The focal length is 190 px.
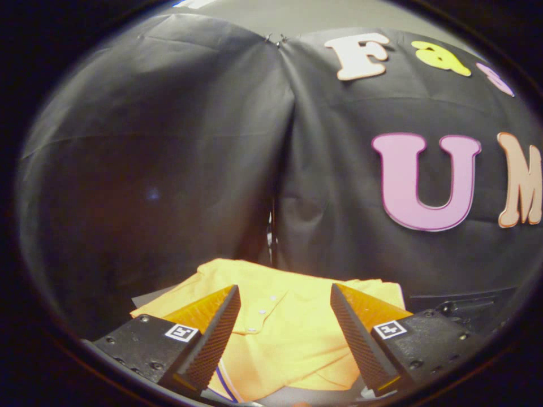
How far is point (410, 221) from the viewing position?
1.300 feet

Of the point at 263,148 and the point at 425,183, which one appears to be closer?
the point at 425,183

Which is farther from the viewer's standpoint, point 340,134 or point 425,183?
point 340,134

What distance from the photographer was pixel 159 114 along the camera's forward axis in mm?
325

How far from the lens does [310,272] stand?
61.8cm

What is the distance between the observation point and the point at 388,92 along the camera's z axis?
35.9 cm

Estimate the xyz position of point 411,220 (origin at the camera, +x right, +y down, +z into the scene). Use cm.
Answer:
(37.4, 4.8, 39.3)

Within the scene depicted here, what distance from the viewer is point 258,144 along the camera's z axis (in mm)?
510

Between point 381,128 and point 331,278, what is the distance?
1.901 ft

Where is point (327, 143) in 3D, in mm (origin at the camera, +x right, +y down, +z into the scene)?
(163, -210, 514)

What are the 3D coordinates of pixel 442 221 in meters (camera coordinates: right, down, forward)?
(0.443, 0.050, 0.330)

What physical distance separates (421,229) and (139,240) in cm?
71.6

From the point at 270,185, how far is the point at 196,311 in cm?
51.1

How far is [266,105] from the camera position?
1.632ft

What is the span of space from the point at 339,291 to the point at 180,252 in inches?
16.61

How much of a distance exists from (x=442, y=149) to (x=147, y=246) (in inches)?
30.82

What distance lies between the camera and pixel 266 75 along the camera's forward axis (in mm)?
476

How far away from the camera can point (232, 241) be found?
0.520 metres

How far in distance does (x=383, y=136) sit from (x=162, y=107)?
57.0 centimetres

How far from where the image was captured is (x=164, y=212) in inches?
15.19

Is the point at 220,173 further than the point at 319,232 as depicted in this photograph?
No
